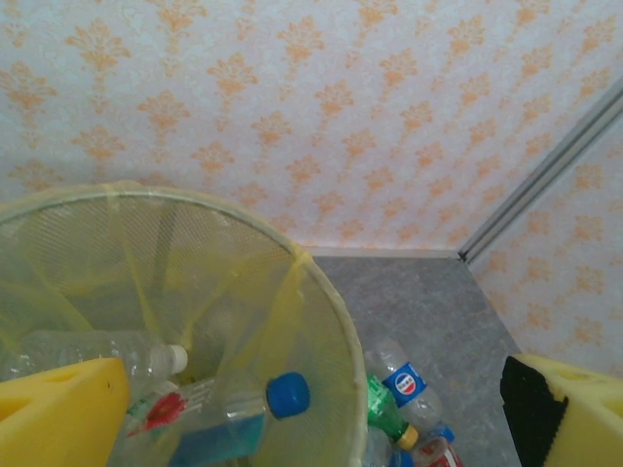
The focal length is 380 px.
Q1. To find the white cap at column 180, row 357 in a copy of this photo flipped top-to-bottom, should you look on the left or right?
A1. Left.

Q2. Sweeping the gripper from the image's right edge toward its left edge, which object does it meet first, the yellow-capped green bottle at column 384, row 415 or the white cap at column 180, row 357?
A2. The yellow-capped green bottle.

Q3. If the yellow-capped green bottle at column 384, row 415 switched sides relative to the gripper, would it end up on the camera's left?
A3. Yes.

